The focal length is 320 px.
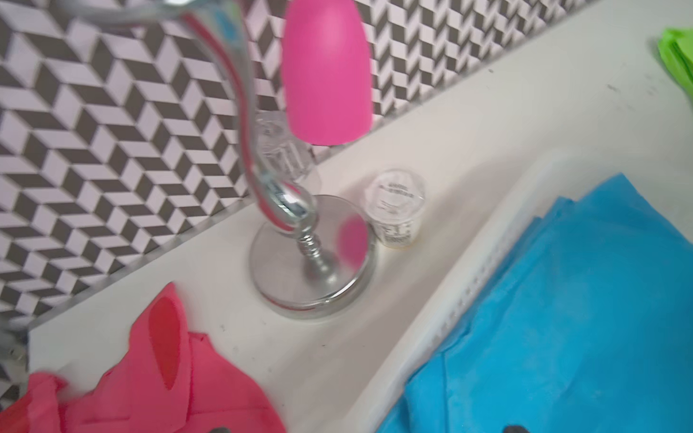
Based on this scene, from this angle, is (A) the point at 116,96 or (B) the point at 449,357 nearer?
(B) the point at 449,357

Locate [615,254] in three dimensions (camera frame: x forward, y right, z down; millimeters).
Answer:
(227, 186, 25)

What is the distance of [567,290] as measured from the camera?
0.219 m

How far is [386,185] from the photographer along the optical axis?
0.329 metres

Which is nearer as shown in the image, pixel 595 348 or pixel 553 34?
pixel 595 348

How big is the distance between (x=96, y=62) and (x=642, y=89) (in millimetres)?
642

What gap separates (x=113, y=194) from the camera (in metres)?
0.369

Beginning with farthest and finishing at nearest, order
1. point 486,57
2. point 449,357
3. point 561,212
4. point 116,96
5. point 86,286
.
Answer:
point 486,57
point 86,286
point 116,96
point 561,212
point 449,357

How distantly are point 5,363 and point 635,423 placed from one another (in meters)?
0.580

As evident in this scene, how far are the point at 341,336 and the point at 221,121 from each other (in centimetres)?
27.3

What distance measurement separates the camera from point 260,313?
34.0cm

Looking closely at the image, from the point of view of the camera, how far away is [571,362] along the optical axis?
202 millimetres

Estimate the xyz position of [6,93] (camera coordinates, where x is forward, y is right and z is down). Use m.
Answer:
(0.279, -0.299, -0.100)

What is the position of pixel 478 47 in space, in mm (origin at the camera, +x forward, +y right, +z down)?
(534, 208, -247)

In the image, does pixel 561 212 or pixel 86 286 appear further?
pixel 86 286

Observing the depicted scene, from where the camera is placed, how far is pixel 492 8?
506mm

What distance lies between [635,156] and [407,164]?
0.259 metres

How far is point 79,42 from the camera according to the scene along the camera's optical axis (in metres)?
0.288

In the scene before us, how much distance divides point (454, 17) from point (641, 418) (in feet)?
1.569

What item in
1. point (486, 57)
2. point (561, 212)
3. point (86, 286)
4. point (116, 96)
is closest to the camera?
point (561, 212)

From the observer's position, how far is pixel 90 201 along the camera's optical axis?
1.184ft

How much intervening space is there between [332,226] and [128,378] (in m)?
0.253

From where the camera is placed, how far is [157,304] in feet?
1.123
